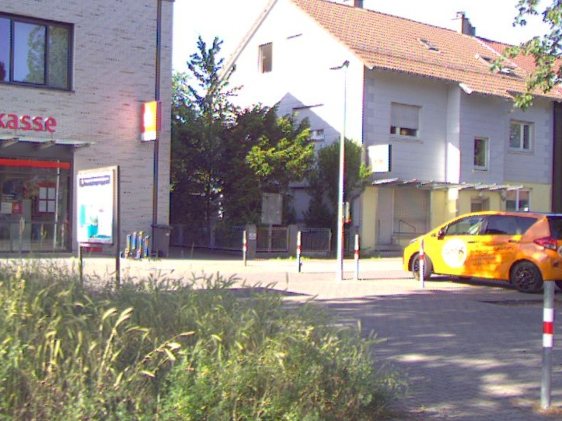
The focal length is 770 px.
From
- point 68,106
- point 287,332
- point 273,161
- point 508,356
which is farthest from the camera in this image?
point 273,161

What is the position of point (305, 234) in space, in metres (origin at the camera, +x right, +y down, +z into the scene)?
(0.83, 0.86, 29.50)

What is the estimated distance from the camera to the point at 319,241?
95.5 ft

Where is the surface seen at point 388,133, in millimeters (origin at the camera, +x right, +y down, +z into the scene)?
(3887, -2768, 29429)

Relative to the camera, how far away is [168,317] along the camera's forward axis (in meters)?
6.29

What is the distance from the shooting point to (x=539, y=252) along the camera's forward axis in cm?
1575

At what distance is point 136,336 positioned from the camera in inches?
228

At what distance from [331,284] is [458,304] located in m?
2.77

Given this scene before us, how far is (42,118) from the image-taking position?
1895cm

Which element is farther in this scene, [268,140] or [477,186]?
[477,186]

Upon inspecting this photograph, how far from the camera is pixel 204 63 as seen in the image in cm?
2715

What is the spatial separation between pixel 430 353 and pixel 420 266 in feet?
30.9

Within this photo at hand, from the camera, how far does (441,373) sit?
758 cm

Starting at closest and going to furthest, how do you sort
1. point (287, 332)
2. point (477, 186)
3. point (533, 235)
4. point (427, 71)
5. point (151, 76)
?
point (287, 332)
point (533, 235)
point (151, 76)
point (427, 71)
point (477, 186)

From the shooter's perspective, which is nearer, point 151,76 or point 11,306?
point 11,306

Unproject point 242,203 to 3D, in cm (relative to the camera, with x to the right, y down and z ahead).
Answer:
(-134, -23, 2610)

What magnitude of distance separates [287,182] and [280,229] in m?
1.95

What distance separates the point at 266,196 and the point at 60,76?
820 cm

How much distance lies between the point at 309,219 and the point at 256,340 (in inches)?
941

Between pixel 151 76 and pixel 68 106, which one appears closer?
pixel 68 106

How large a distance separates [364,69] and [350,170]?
359cm

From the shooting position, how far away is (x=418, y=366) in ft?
25.7

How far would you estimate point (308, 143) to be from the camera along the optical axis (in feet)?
85.7
